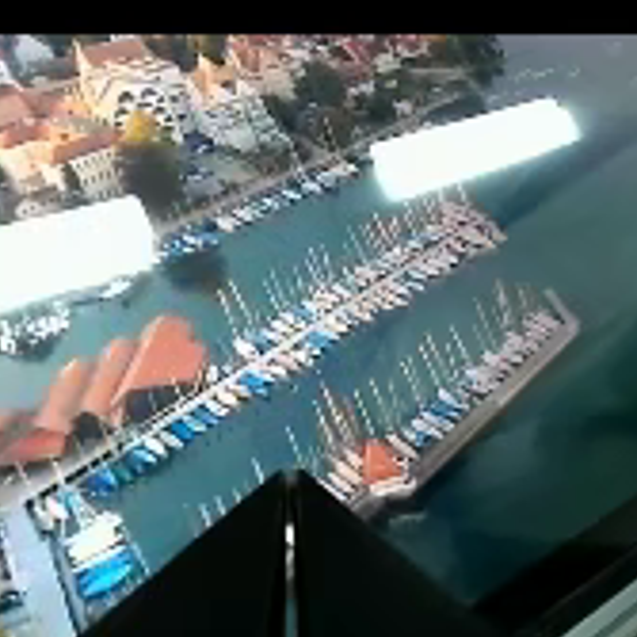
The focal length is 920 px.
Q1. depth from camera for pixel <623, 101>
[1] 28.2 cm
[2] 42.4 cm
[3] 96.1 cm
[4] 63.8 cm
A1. 3

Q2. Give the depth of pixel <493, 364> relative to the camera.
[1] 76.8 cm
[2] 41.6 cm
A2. 1

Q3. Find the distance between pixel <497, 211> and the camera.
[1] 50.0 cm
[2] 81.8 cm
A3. 2

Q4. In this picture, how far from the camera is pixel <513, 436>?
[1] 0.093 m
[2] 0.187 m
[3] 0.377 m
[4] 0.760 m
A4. 4

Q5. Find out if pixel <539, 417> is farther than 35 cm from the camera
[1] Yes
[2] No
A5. 1

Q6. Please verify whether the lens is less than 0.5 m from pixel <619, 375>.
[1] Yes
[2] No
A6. 2

